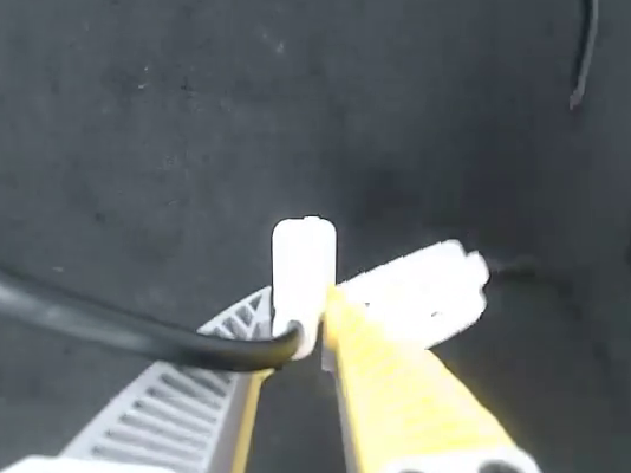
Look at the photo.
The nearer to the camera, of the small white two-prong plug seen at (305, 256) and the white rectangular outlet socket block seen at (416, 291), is the small white two-prong plug.
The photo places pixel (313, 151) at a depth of 199 millimeters.
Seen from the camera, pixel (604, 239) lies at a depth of 217 millimeters.
